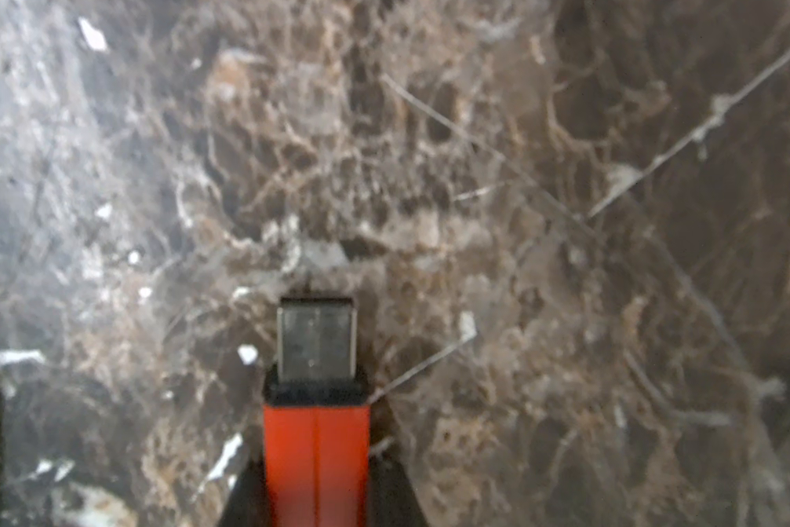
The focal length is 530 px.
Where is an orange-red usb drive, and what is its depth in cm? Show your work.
Position in the image: (314, 389)
Edge pixels: (263, 444), (368, 444)
Size in the image = 368 - 263 = 105 px
Real size ≈ 1.7 cm
Depth = focal length * real size / size in the image = 530 * 1.7 / 105 = 8.6 cm
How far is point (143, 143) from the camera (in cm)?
7.7
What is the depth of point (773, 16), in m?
0.073
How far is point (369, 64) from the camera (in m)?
0.074
